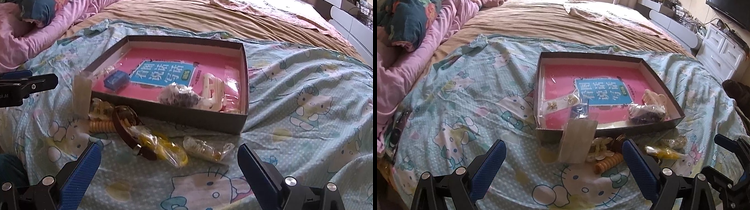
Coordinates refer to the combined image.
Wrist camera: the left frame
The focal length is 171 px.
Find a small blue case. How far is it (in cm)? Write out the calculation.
Pixel: (115, 80)
Edges: (106, 88), (126, 73)
Apparent size = √((126 − 106)² + (88 − 73)²) = 25 px
True size ≈ 4.6 cm
Depth = focal length × true size / apparent size = 171 × 4.6 / 25 = 31.5 cm
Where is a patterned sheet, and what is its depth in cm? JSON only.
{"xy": [296, 93], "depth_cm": 24.0}
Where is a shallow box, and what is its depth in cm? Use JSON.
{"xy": [193, 119], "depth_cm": 22.7}
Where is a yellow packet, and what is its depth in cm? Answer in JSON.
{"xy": [168, 149], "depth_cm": 17.8}
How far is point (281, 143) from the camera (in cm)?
19.4
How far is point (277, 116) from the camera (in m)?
0.229
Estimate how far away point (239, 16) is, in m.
0.602
